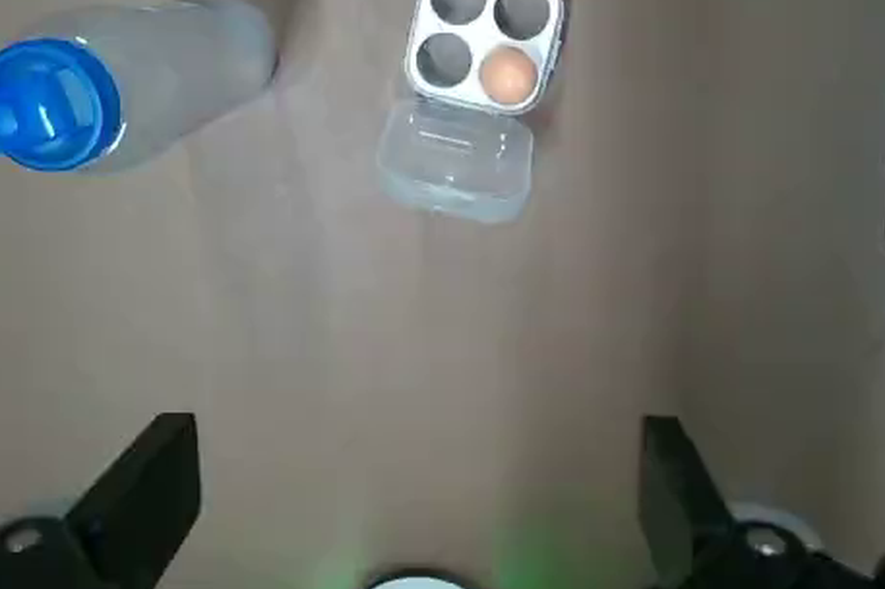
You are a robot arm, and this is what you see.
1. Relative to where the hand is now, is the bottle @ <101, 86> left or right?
left
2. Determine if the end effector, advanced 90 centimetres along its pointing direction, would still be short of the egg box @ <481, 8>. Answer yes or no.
no
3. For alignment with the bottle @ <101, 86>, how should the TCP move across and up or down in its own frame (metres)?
left 0.169 metres; up 0.071 metres
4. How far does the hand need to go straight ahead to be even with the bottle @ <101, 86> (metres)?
0.210 metres
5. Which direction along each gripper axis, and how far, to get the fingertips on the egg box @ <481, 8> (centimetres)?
right 1.4 centimetres; up 12.8 centimetres; forward 42.1 centimetres
